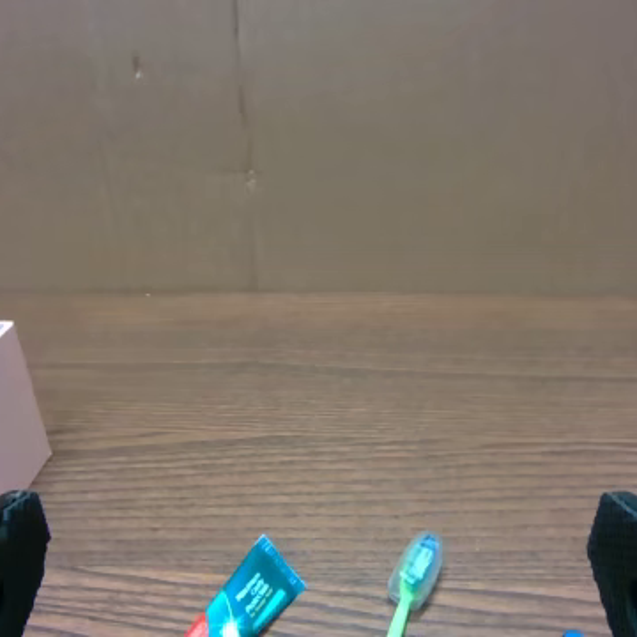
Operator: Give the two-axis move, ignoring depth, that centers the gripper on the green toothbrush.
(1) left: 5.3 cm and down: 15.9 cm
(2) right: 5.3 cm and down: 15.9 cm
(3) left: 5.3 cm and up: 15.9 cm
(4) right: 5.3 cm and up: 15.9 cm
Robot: (2)
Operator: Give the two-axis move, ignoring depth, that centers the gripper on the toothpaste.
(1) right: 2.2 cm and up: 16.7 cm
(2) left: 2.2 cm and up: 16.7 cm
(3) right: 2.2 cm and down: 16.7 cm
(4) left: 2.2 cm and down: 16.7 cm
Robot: (4)
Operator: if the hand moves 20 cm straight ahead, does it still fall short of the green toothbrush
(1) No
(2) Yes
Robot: (1)
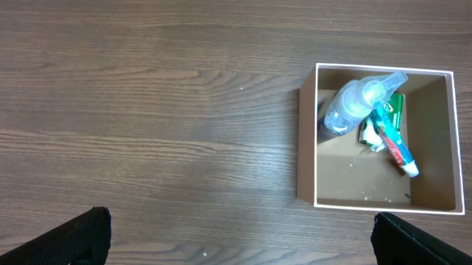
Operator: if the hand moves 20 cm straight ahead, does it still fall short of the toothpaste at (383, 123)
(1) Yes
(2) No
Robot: (1)
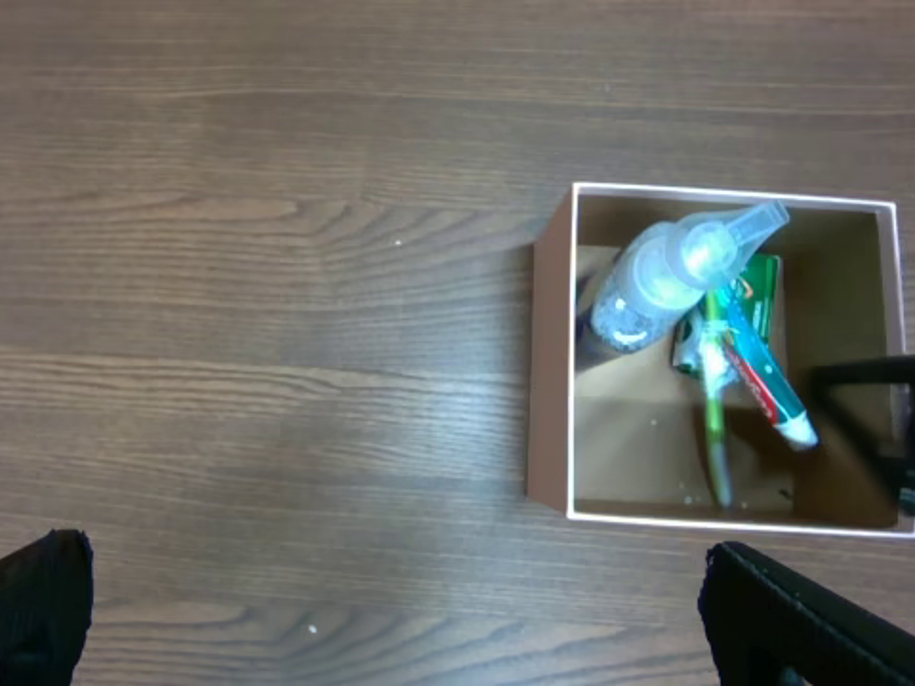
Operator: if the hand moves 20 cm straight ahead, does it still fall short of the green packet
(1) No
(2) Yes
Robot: (2)
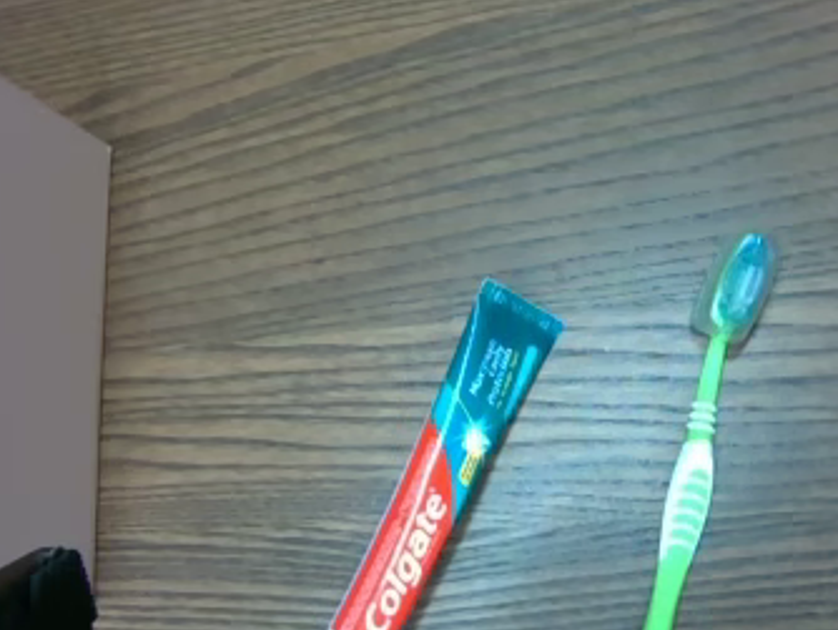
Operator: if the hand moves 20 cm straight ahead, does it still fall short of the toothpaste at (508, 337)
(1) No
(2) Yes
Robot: (1)
